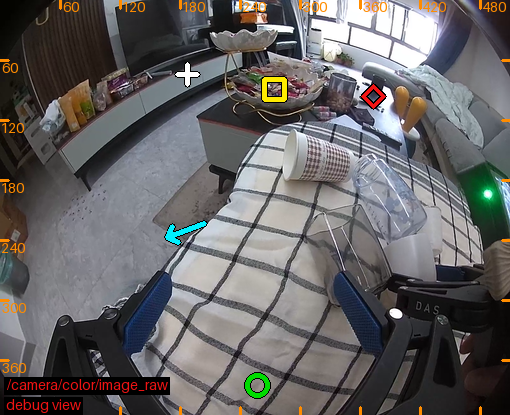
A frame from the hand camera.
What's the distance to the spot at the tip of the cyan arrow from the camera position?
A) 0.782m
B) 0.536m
A)
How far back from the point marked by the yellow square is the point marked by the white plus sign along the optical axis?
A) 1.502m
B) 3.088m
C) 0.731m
C)
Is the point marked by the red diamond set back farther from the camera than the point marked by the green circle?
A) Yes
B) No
A)
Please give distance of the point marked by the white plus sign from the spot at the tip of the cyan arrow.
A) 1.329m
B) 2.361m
A)
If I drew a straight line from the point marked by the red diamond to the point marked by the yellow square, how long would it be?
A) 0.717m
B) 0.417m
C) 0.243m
A)
